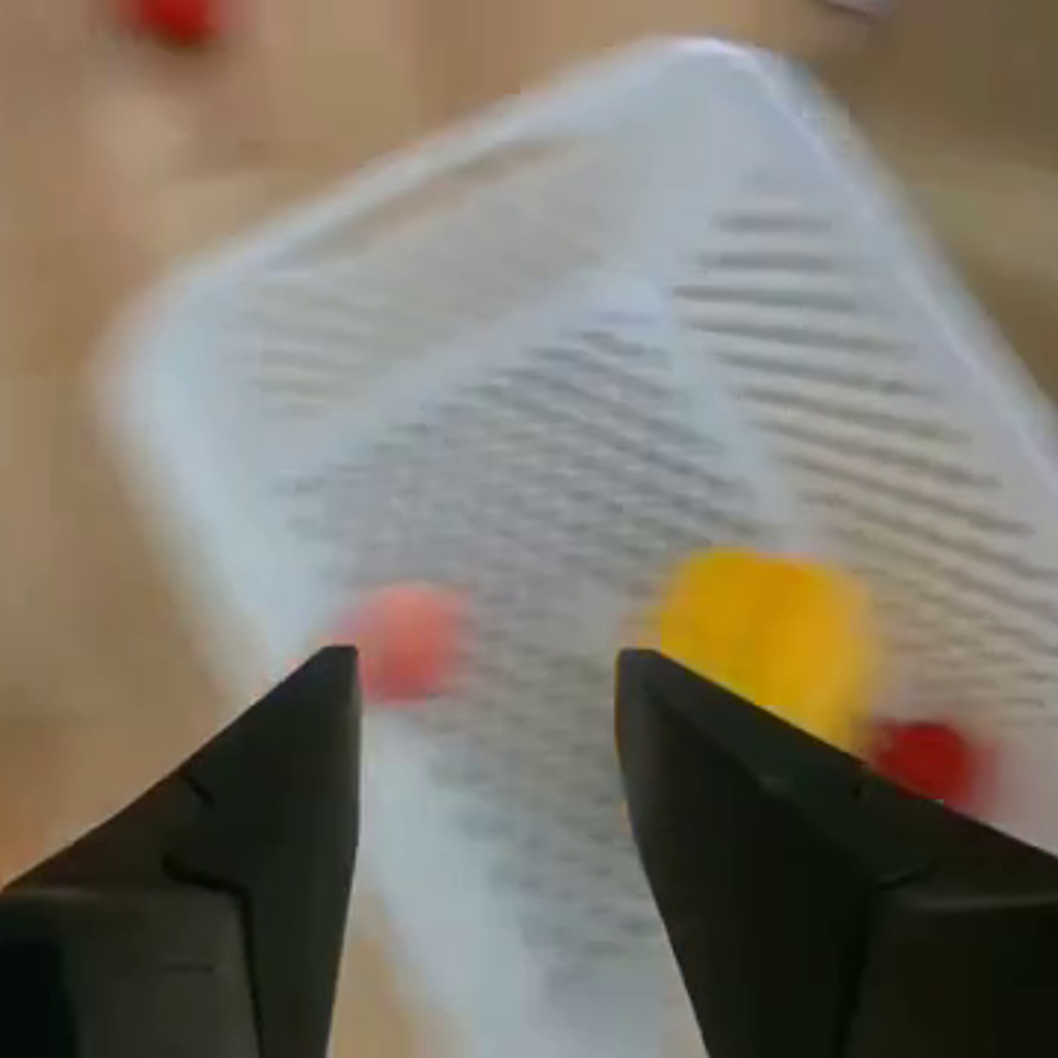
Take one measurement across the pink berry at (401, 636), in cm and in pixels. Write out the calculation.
Physical span ≈ 3.0 cm
Endpoints: (401, 586), (401, 703)
Span in the image = 703 - 586 = 117 px
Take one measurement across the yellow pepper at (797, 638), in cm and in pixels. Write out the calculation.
Physical span ≈ 5.4 cm
Endpoints: (674, 576), (871, 675)
Span in the image = sqrt((871 - 674)^2 + (675 - 576)^2) = 220 px
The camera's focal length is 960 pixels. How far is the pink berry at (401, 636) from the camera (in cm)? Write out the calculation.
Depth = focal length * physical span / span in the image = 960 * 3.0 / 117 = 24.6 cm
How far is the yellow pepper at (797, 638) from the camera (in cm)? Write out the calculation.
Depth = focal length * physical span / span in the image = 960 * 5.4 / 220 = 23.6 cm
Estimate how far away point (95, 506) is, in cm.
25.9
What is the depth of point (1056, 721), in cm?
20.3
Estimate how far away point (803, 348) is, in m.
0.223
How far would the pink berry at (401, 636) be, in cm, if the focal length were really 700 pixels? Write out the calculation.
Depth = focal length * physical span / span in the image = 700 * 3.0 / 117 = 17.9 cm
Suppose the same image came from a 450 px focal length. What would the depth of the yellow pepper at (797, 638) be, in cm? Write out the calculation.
Depth = focal length * physical span / span in the image = 450 * 5.4 / 220 = 11.0 cm
